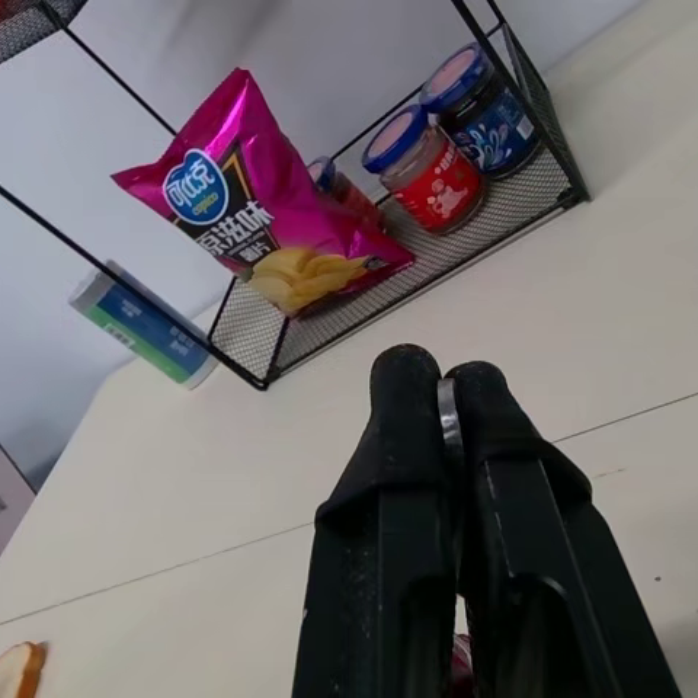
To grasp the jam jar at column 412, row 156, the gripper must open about 5.4 centimetres.
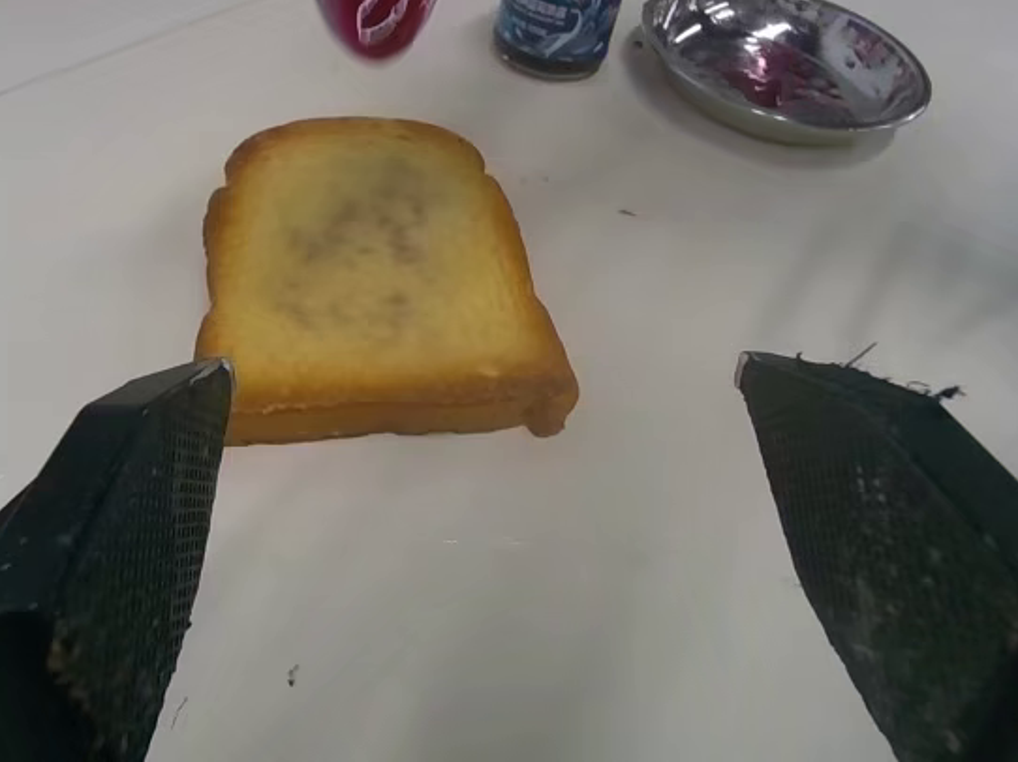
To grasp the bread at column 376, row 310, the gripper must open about 9.8 centimetres.
